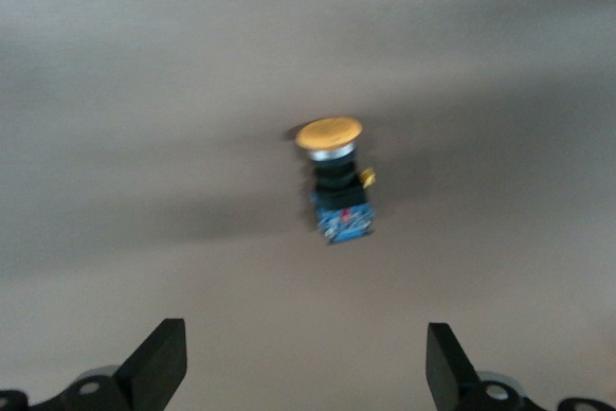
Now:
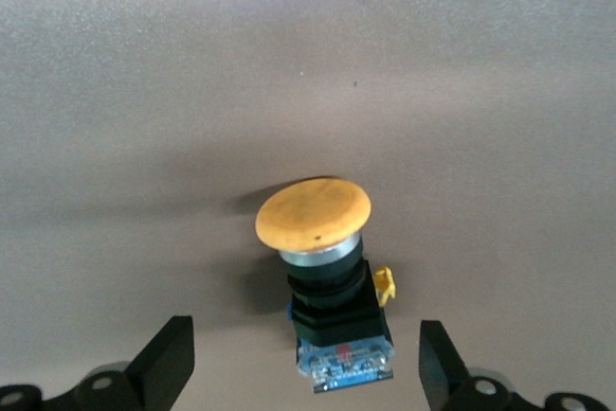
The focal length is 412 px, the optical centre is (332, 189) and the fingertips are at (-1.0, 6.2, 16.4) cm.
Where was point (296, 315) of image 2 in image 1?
[320, 192]
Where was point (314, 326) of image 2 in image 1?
[330, 197]
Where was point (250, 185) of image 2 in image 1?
[289, 124]
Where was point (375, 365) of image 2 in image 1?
[363, 224]
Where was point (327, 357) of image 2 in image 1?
[336, 219]
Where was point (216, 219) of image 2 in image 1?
[268, 144]
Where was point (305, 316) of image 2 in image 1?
[324, 192]
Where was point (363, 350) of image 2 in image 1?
[356, 213]
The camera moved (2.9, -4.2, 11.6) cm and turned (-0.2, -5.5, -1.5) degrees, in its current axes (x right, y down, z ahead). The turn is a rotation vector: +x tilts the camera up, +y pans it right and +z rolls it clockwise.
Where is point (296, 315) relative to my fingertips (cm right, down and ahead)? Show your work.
Same point in image 1: (320, 192)
Lens distortion: small
Corrected for the turn = (320, 192) rotated by (0.2, 5.5, 1.5) degrees = (360, 191)
Disparity in y = 191 - 315 = -124 px
Pixels from centre = 191 - 189 = 2 px
Depth = (focal length × move down - pixels from centre × move ahead) / disparity = (412 × (-4.2) - 2 × 11.6) / (-124) = (-1730.4 - 23.2) / (-124) = -1753.6 / (-124) = 14.1 cm
Right of the camera = (x - centre x) × depth / focal length = (296 - 332) × 14.1 / 412 = -1.2 cm
Down from the camera = (y - centre y) × depth / focal length = (315 - 189) × 14.1 / 412 = 4.3 cm
From the fingertips = (right, down, depth) - fingertips = (-1.2, 4.3, 14.1) - (-1.0, 6.2, 16.4) = (-0.2, -1.9, -2.3) cm
If I closed now, would that point be between the fingertips? no
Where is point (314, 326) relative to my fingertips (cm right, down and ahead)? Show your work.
Same point in image 1: (330, 197)
Lens distortion: small
Corrected for the turn = (330, 197) rotated by (0.2, 5.5, 1.5) degrees = (369, 196)
Disparity in y = 196 - 326 = -130 px
Pixels from centre = 196 - 189 = 7 px
Depth = (focal length × move down - pixels from centre × move ahead) / disparity = (412 × (-4.2) - 7 × 11.6) / (-130) = (-1730.4 - 81.2) / (-130) = -1811.6 / (-130) = 13.9 cm
Right of the camera = (x - centre x) × depth / focal length = (314 - 332) × 13.9 / 412 = -0.6 cm
Down from the camera = (y - centre y) × depth / focal length = (326 - 189) × 13.9 / 412 = 4.6 cm
From the fingertips = (right, down, depth) - fingertips = (-0.6, 4.6, 13.9) - (-1.0, 6.2, 16.4) = (0.4, -1.6, -2.5) cm
If I closed now, would that point be between the fingertips? maybe
